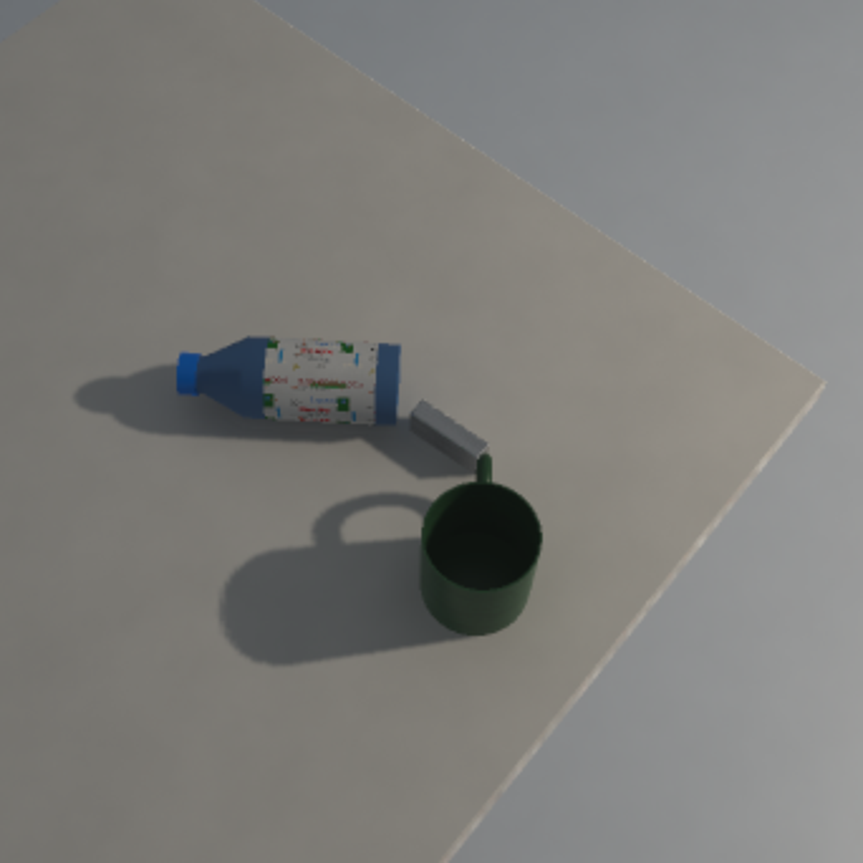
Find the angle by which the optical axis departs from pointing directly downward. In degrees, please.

28 deg

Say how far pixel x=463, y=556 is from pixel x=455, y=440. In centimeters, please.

8.1 centimeters

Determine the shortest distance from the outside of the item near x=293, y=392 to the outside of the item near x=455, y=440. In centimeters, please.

0.9 centimeters

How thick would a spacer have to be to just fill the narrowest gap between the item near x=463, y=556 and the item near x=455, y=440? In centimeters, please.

1.3 centimeters

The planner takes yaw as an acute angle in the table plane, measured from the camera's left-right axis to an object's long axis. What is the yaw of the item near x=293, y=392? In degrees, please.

3 deg

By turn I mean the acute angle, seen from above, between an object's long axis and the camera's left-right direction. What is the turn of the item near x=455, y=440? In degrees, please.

37 deg

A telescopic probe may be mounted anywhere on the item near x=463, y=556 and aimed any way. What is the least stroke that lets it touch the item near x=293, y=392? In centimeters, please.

6.8 centimeters

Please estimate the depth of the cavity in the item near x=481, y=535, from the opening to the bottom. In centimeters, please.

7.5 centimeters

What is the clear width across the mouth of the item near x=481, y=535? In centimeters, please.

7.3 centimeters

